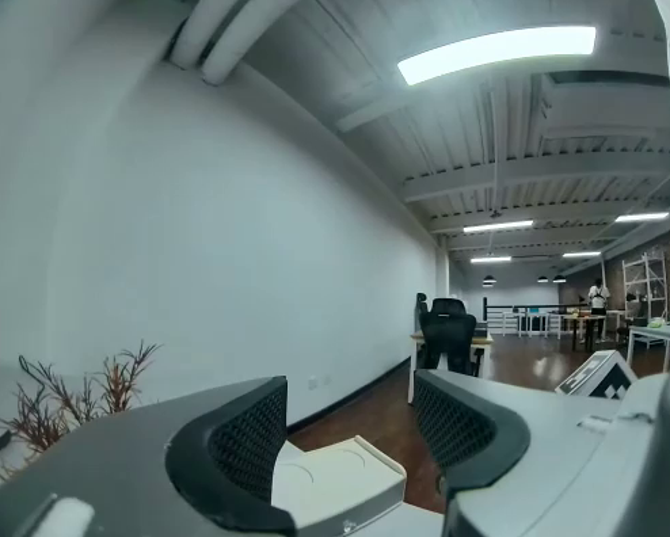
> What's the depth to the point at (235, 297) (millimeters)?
Approx. 1080 millimeters.
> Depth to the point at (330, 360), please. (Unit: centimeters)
Approx. 162.2 centimeters.
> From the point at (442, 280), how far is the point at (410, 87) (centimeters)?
Approx. 396.4 centimeters.
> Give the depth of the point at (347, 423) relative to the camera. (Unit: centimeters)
Approx. 141.2 centimeters.
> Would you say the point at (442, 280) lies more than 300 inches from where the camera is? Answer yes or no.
No.
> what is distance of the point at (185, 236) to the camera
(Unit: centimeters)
Approx. 89.4 centimeters.
